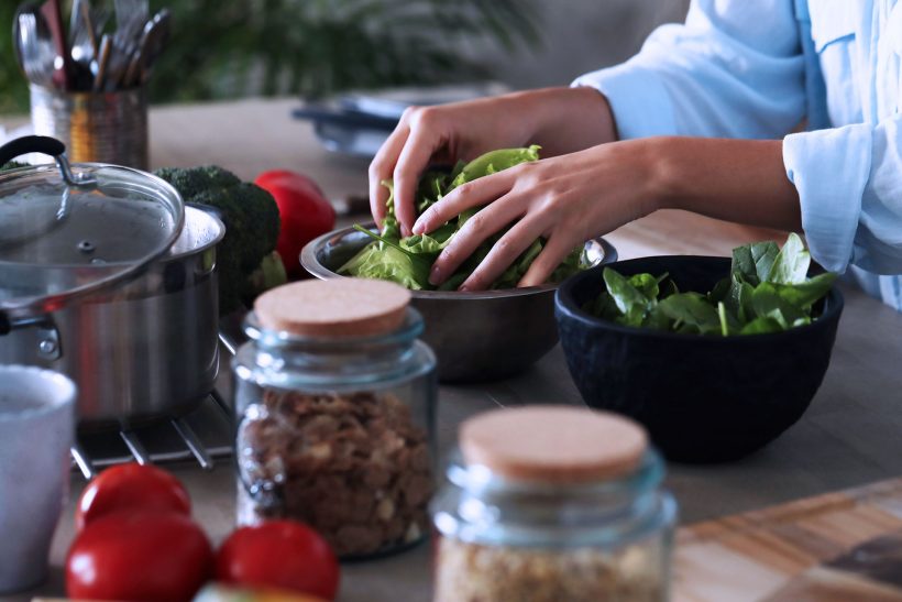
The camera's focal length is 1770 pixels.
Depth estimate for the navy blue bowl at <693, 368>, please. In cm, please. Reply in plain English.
The distance between the lens and the navy blue bowl at <693, 368> is 108.1 cm.
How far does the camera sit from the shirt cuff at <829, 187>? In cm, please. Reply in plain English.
Along the camera's viewing axis, the shirt cuff at <829, 187> is 133.3 cm out.
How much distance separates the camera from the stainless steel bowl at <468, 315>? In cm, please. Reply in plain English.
From the viewpoint of this photo, the stainless steel bowl at <468, 315> is 123.4 cm away.
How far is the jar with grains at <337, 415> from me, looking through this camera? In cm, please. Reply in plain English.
From the lens, the jar with grains at <337, 415> is about 101.7 cm away.
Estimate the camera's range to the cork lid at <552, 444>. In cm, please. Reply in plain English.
The cork lid at <552, 444> is at a depth of 87.6 cm.
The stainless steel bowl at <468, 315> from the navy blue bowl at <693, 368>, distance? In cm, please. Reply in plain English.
The segment joining the stainless steel bowl at <468, 315> and the navy blue bowl at <693, 368> has a length of 20.8 cm.
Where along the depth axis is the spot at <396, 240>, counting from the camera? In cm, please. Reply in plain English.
From the look of it, the spot at <396, 240> is 134.1 cm from the camera.
